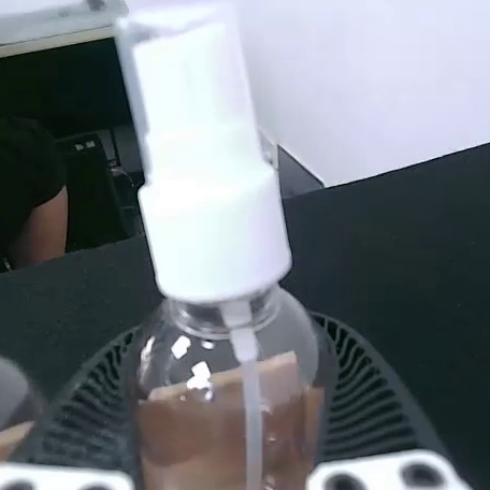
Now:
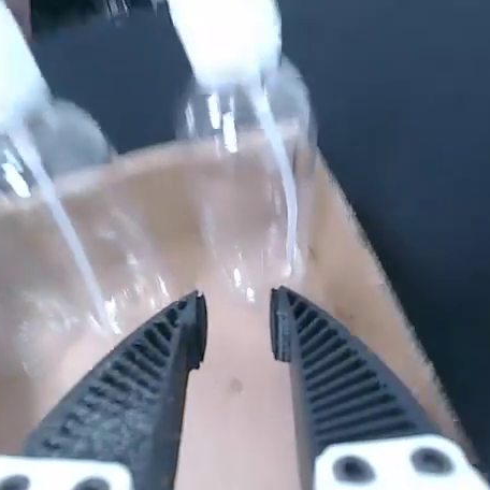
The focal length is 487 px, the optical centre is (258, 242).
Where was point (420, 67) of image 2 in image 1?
[435, 248]
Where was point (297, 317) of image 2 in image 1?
on the gripper
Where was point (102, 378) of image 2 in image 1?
on the gripper
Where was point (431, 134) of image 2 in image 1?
[463, 327]
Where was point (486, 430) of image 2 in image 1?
out of view
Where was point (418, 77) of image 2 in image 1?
[435, 260]
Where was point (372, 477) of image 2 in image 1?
on the gripper
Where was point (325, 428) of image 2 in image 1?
on the gripper
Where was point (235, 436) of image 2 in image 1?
out of view
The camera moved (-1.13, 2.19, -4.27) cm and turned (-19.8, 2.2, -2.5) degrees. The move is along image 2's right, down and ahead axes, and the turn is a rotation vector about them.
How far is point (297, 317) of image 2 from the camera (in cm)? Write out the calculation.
In image 1: it moves with the camera, so can't triangulate
Estimated depth: about 11.8 cm
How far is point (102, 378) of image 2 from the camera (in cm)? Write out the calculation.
In image 1: it moves with the camera, so can't triangulate
Estimated depth: about 9.2 cm
